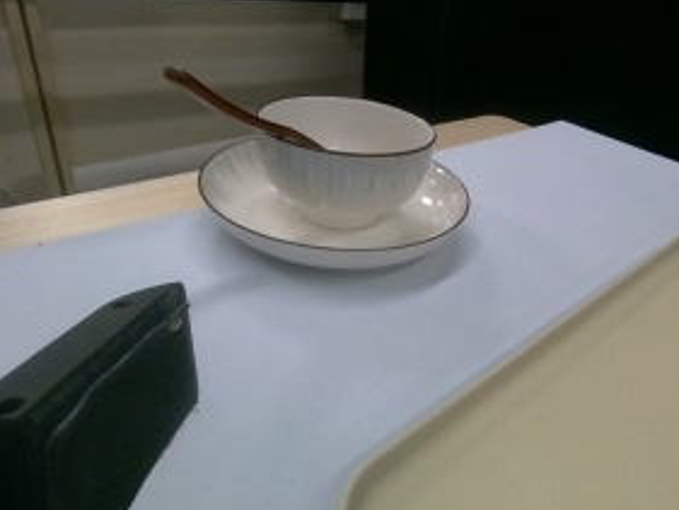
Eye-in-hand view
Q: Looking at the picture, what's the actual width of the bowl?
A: 10.0 centimetres
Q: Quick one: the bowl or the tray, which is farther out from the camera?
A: the bowl
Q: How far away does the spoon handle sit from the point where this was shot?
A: 22.4 centimetres
